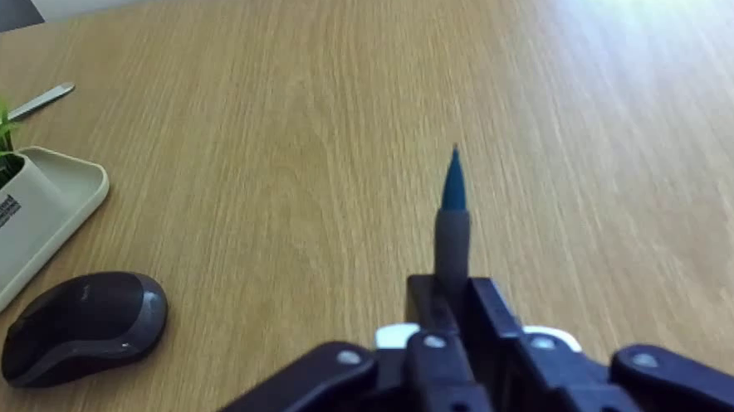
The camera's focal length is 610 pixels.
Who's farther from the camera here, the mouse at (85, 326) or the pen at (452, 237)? The mouse.
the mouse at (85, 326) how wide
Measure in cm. 5.4 cm.
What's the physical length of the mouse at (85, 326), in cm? 9.3 cm.
